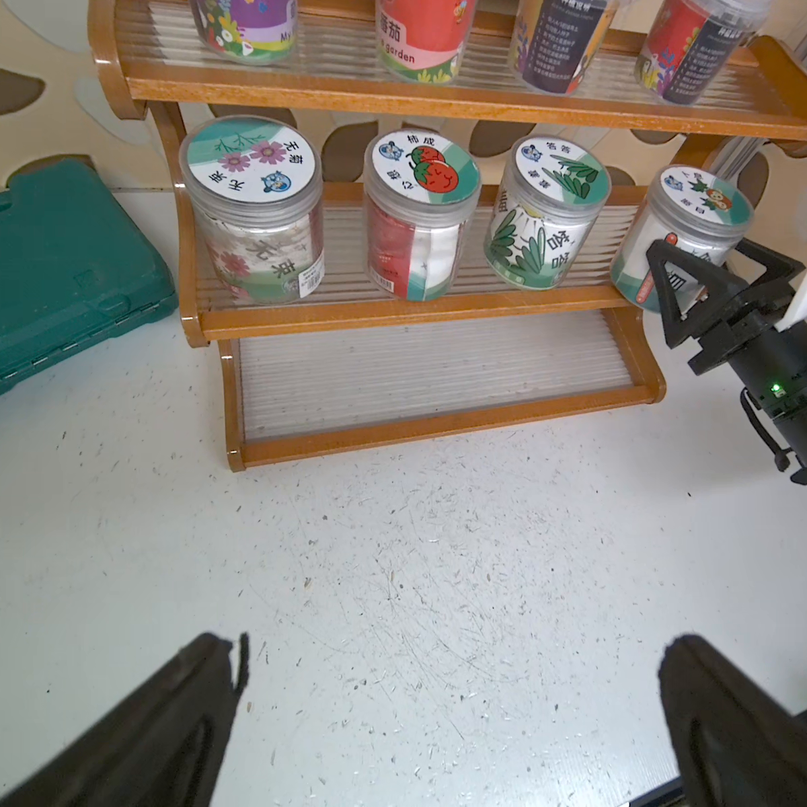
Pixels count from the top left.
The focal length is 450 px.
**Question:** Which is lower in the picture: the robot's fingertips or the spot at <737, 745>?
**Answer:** the spot at <737, 745>

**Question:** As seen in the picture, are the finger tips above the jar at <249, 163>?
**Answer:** no

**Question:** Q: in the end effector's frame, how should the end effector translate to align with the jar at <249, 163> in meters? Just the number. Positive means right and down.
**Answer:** (-0.126, -0.086)

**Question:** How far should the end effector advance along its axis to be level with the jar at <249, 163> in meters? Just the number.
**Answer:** 0.252

